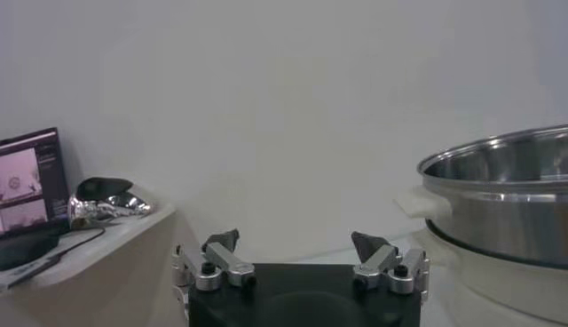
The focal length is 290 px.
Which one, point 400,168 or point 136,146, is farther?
point 136,146

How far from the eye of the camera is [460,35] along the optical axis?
2.011ft

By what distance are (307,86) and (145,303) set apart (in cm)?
70.8

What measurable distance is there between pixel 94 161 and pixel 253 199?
16.59 inches

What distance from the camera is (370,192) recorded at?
67.8 centimetres

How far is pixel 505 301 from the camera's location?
11.22 inches

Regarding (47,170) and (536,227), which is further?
(47,170)

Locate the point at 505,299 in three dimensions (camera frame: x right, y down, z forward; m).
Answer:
(0.216, 0.131, 0.283)

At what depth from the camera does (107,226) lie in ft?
2.025

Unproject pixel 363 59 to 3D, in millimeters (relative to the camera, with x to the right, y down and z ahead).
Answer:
(171, -231, 639)

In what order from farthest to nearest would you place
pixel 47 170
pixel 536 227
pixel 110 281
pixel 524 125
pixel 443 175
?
pixel 110 281
pixel 47 170
pixel 524 125
pixel 443 175
pixel 536 227

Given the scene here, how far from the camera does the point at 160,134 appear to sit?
71.1 cm

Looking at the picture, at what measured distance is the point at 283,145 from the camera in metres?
0.683

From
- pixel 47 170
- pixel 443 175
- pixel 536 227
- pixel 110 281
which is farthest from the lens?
pixel 110 281

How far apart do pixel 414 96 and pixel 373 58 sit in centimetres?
12.4

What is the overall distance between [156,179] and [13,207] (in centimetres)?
37.1

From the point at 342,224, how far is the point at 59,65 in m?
0.792

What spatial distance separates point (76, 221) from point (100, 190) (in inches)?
3.49

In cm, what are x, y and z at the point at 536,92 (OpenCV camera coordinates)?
(53.5, -15.3, 61.5)

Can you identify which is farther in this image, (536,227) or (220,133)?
(220,133)

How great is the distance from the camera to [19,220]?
0.727 metres

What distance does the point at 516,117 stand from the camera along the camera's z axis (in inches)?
24.63

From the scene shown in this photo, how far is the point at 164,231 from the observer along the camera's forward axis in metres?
0.747
